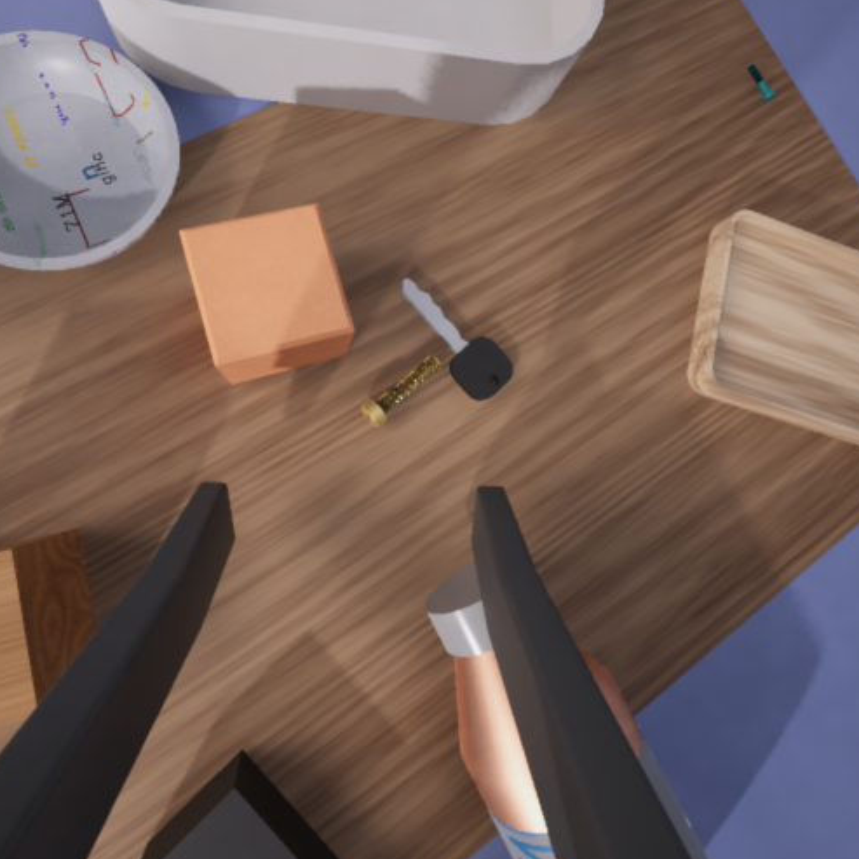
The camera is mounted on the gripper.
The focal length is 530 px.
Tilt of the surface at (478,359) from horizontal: 0 degrees
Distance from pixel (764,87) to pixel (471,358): 185 mm
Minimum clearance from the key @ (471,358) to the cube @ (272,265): 27 mm
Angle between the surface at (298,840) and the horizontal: 90 degrees
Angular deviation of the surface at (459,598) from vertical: 0 degrees
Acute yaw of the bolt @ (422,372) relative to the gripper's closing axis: 41 degrees
